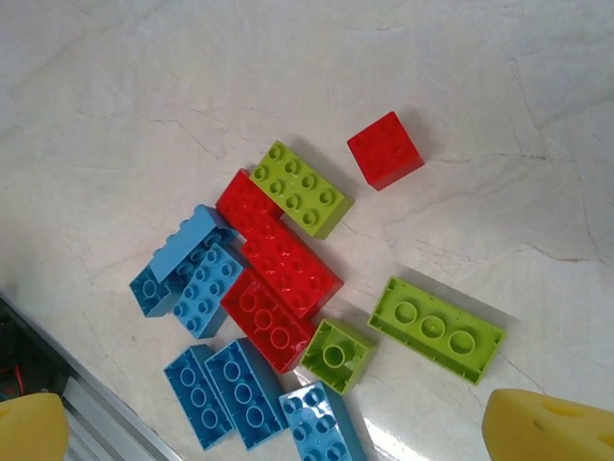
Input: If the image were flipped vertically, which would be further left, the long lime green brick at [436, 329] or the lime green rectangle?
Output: the lime green rectangle
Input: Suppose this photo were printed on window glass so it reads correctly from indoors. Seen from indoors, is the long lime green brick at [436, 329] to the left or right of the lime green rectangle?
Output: right
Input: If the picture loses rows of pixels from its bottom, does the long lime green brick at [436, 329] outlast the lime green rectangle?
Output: no
